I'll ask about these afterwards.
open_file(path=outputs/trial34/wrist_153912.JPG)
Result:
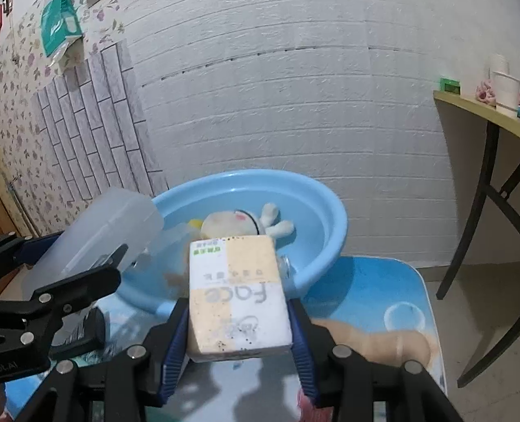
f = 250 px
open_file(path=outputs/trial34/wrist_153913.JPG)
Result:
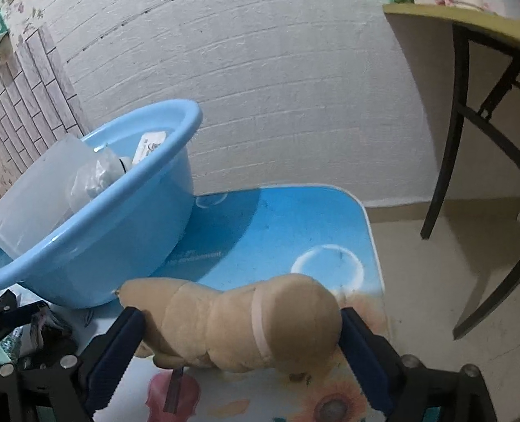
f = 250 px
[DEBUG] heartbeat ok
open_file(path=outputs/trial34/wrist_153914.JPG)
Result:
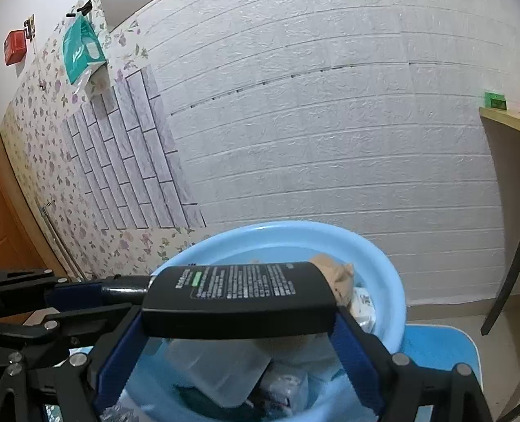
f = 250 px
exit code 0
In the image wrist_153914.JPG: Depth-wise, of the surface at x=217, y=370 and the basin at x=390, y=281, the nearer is the surface at x=217, y=370.
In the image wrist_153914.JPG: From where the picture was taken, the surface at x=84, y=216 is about 1090 mm away.
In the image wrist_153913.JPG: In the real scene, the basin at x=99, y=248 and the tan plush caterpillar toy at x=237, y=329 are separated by 95 mm, point to point.
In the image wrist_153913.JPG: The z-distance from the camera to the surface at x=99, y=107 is 609 mm.
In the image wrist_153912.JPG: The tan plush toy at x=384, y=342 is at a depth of 155 mm.
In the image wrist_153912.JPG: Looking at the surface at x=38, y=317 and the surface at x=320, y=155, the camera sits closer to the surface at x=38, y=317.
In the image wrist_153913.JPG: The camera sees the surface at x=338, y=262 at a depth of 162 mm.
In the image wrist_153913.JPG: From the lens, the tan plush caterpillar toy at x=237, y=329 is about 91 mm away.
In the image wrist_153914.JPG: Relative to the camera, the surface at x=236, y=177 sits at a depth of 732 mm.
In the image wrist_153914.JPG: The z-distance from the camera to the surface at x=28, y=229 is 1327 mm.
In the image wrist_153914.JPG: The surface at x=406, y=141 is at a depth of 531 mm.
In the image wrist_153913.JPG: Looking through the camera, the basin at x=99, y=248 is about 123 mm away.
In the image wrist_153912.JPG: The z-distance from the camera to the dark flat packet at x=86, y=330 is 213 mm.
